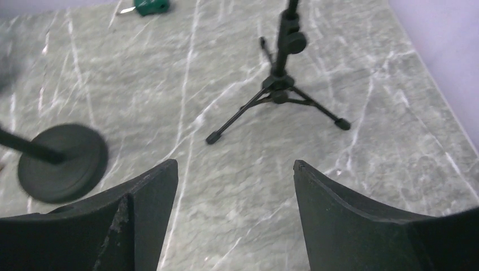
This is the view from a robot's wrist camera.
(1) tcp to the tripod stand at 278,83 along the approach axis, how far
Solution: 0.160 m
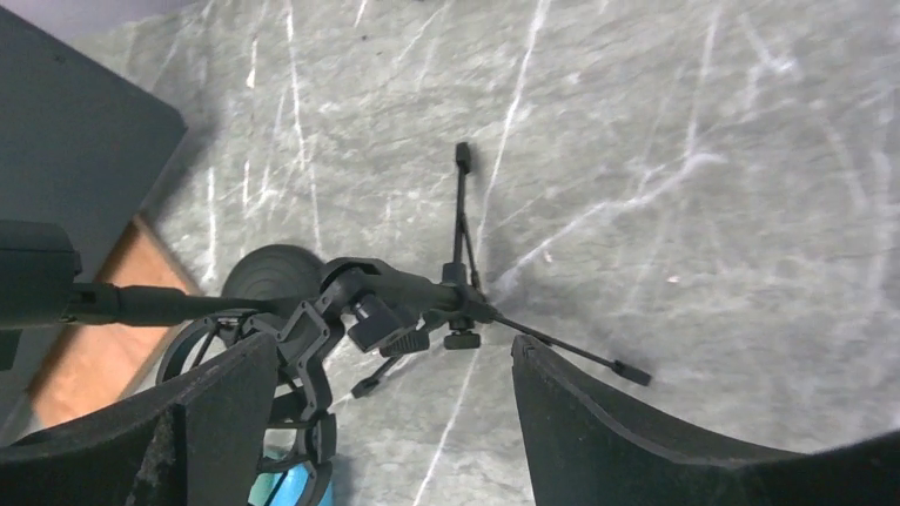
(2) tcp to the wooden board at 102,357 along the approach axis, how far
Solution: 0.168 m
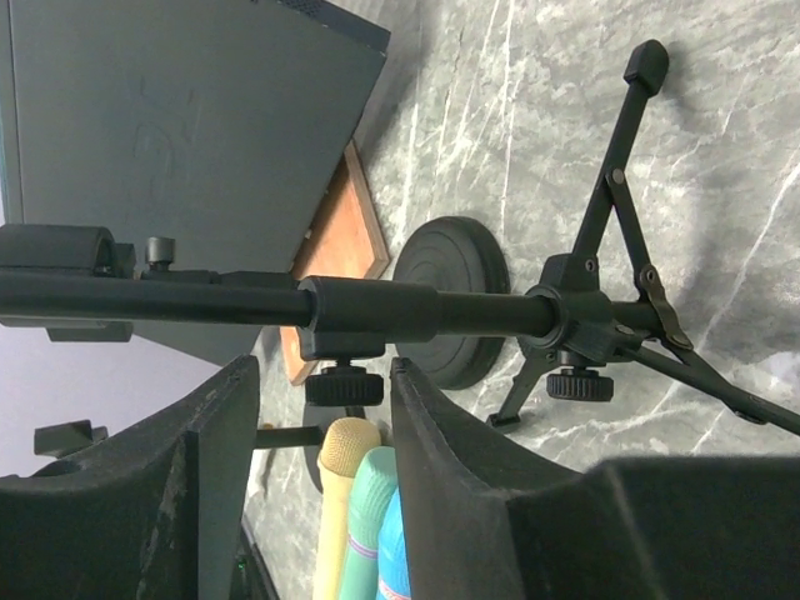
(3) tcp to the wooden board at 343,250 along the approach axis, how far
Solution: 0.254 m
